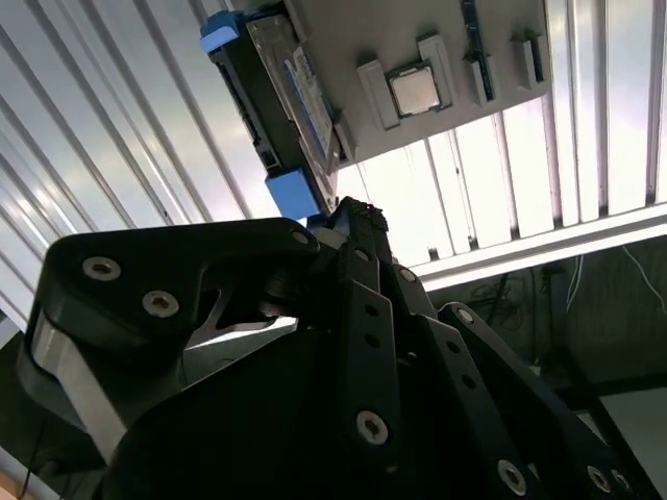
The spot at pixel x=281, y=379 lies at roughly 7.5 centimetres from the camera.
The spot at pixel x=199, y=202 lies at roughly 40.0 centimetres from the camera.
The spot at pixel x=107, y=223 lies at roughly 41.8 centimetres from the camera.
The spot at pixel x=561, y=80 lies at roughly 32.6 centimetres from the camera.
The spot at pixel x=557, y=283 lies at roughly 141.9 centimetres from the camera.
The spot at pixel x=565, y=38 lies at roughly 30.9 centimetres from the camera.
